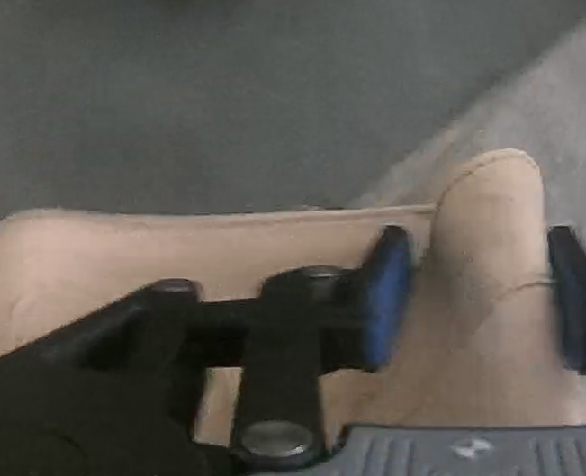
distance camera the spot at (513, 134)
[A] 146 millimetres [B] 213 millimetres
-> [B]
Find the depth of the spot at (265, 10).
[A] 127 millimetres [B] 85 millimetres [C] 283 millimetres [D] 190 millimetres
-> [C]
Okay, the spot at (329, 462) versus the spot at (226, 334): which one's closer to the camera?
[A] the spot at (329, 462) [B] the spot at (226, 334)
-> [A]
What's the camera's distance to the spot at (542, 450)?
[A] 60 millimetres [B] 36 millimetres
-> [A]
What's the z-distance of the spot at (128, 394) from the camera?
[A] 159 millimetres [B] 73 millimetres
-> [B]
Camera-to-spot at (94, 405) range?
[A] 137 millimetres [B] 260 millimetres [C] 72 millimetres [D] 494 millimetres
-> [C]
